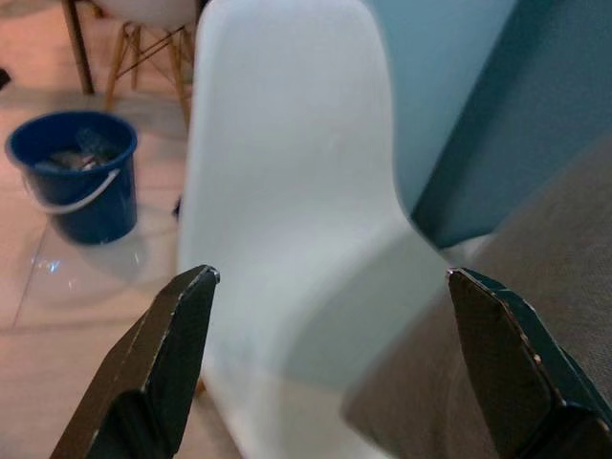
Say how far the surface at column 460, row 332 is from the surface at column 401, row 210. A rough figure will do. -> It's about 58 centimeters.
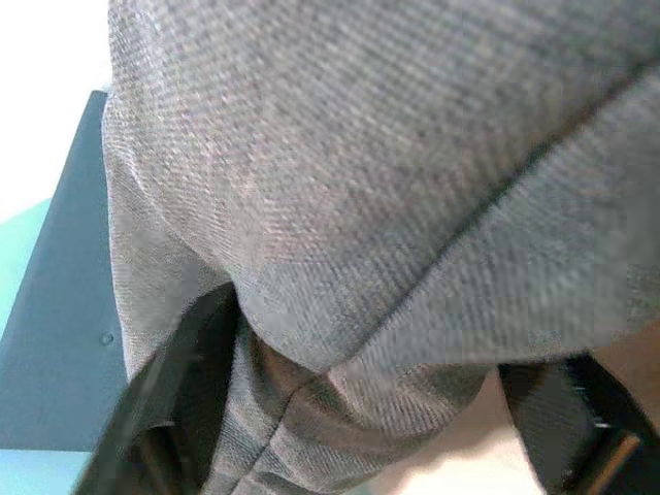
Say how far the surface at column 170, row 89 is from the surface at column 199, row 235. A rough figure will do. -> It's about 3 centimeters.
